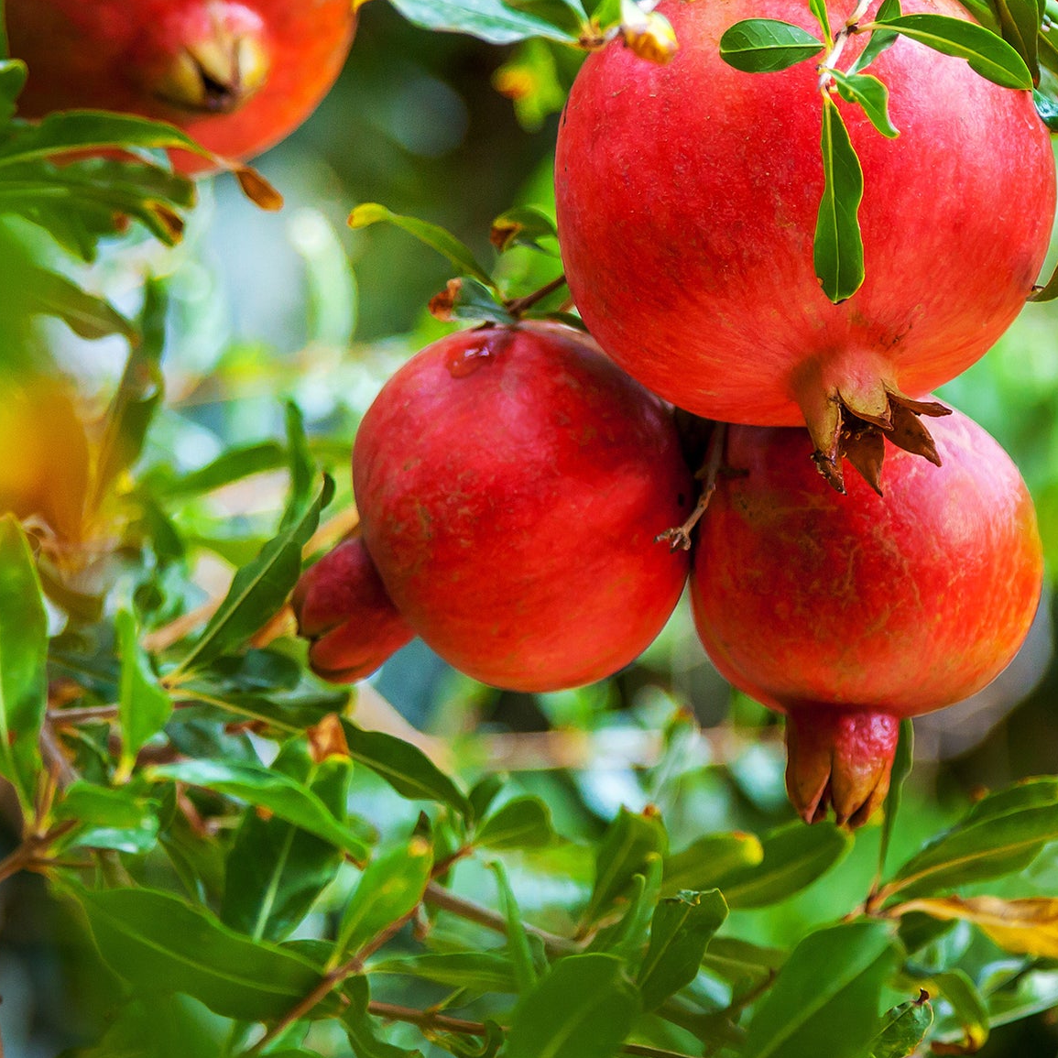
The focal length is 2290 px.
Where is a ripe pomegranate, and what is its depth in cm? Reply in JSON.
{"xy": [749, 216], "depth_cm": 42.8}
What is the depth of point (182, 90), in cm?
58.1
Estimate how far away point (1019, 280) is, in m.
0.452
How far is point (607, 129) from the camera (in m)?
0.440
